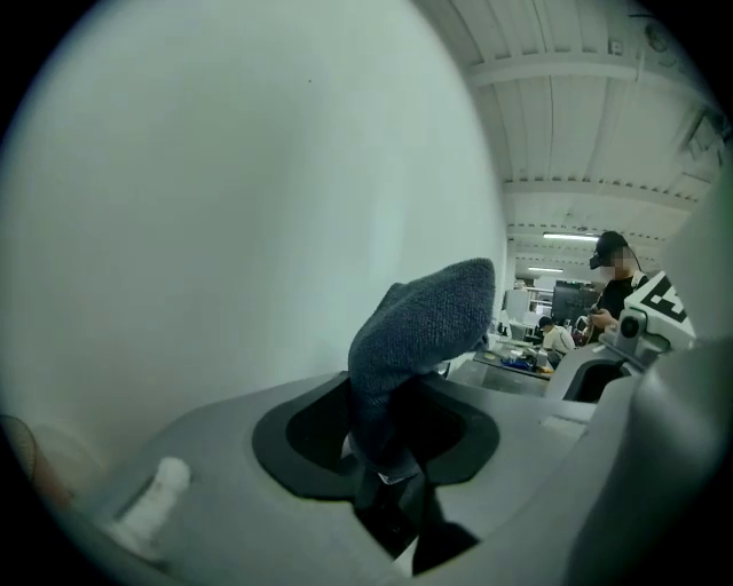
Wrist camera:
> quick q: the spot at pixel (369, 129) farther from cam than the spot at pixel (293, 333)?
yes
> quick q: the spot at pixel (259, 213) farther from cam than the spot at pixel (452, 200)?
no
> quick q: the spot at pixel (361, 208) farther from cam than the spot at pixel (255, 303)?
yes
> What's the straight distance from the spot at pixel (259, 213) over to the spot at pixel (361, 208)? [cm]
9.4 cm
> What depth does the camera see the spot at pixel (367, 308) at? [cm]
17.6 cm
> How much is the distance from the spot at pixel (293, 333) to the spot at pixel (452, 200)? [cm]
41.4 cm
